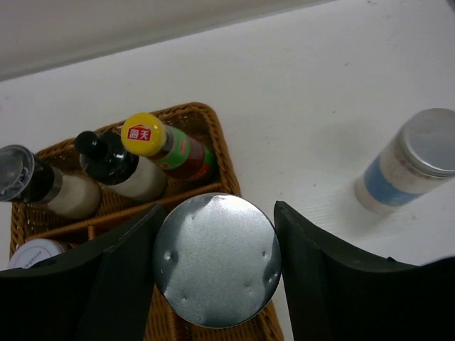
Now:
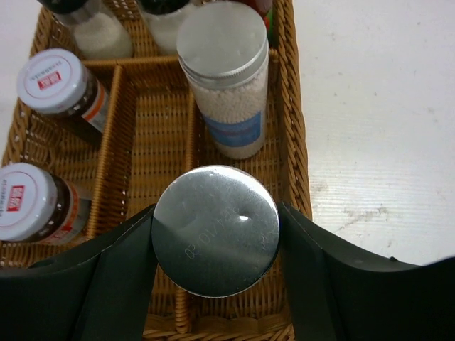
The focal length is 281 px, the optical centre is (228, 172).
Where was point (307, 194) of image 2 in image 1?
[273, 312]
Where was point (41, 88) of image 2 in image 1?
hidden
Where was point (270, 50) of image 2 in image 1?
[214, 183]
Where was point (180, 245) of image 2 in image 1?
moved
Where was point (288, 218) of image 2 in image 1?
on the gripper
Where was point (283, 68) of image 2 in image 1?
hidden
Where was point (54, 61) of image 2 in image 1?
[35, 251]
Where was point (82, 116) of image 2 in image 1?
hidden
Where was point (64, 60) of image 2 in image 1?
[43, 248]
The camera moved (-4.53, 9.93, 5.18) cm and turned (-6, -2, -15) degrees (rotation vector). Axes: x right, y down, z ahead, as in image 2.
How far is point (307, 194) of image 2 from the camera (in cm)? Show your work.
Match in image 1: (273, 312)
Lens distortion: small
Corrected for the turn = (273, 312) rotated by (6, 2, 15) degrees = (248, 285)
Parallax in y = 285 − 194 = 91 px
Pixels from centre = 285 − 172 = 113 px
Depth = (focal length × move down − pixels from centre × move ahead) / parallax = (281 × 9.93 − 113 × 5.18) / 91 = (2790.33 − 585.34) / 91 = 2204.99 / 91 = 24.2 cm
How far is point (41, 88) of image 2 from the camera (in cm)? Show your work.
Match in image 1: hidden, so can't triangulate
Estimated depth ≈ 24.4 cm
